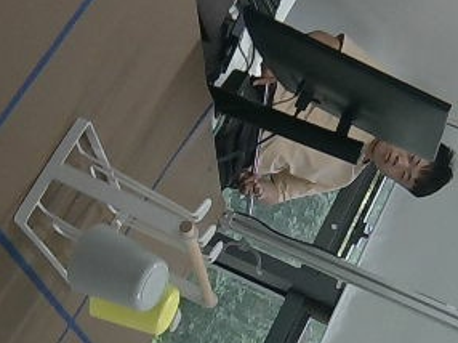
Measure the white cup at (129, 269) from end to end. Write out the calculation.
Actual size ≈ 9.8 cm
Opposite edges: (73, 253), (167, 281)
Size in pixels = √((167 − 73)² + (281 − 253)²) = 98 px
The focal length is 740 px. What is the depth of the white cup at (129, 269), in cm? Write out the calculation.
Depth = focal length × actual size / size in pixels = 740 × 9.8 / 98 = 74.0 cm
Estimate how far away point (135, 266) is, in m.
0.733
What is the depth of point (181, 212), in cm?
79.6
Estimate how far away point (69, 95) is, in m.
0.757
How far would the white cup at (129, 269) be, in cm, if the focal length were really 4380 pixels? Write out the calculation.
Depth = focal length × actual size / size in pixels = 4380 × 9.8 / 98 = 438.0 cm
